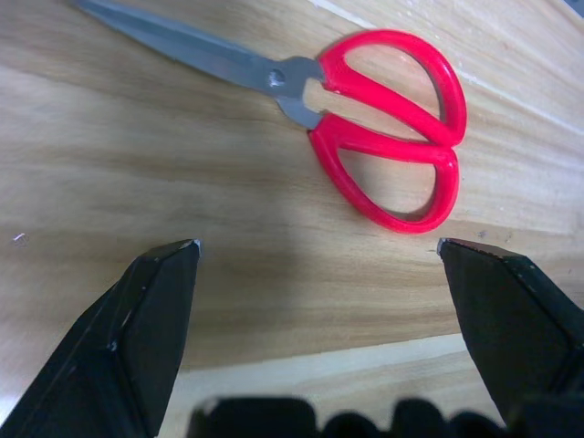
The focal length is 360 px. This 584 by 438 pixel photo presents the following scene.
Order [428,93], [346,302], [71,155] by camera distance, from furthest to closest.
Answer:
1. [428,93]
2. [346,302]
3. [71,155]

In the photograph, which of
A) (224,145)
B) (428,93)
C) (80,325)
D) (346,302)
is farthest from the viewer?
(428,93)

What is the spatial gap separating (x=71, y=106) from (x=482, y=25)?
0.732 feet

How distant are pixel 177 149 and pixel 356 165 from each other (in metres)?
0.073

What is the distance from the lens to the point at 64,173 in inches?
3.81

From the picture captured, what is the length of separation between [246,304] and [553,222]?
0.232 m

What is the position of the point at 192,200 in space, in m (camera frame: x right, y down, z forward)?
(-0.031, -0.007, 0.114)

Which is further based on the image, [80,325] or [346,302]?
[346,302]

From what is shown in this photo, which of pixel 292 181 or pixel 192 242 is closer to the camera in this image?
pixel 192 242

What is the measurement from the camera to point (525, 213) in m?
0.225

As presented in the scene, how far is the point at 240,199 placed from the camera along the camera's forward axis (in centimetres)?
12.2

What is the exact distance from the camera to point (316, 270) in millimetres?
138

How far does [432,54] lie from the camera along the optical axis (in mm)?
170

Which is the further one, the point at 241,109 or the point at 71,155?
the point at 241,109

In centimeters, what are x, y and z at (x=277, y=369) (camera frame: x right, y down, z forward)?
(-0.5, 5.2, 12.8)

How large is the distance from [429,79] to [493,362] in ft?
0.484

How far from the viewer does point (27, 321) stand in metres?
0.091

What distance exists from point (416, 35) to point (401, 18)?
0.012 m

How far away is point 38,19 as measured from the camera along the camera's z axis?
95 mm

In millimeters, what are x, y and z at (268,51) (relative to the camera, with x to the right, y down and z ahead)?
(-8, -63, 133)

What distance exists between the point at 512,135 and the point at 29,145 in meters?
0.244

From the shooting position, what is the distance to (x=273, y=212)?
0.423 ft

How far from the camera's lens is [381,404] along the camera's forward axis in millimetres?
154
